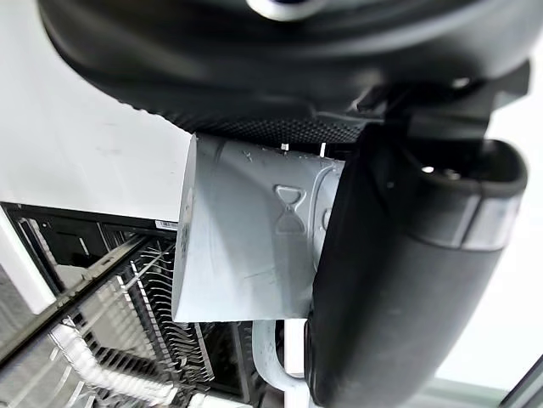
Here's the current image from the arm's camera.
Question: The surface at (261, 268) — depth? Give it in centimeters.
Answer: 8.0

Question: Determine the additional camera distance of the surface at (308, 270) over the surface at (336, 290). Give it in centimeters.
Answer: 2.2

Question: I'd like the distance from the camera to the surface at (305, 278). Give it in centimeters.
Answer: 8.4

Question: farther from camera: the surface at (200, 239) than the surface at (148, 321)? Return a boolean.
Answer: false

Question: What is the depth value of the surface at (435, 295)? Give it in centimeters.
Answer: 4.7

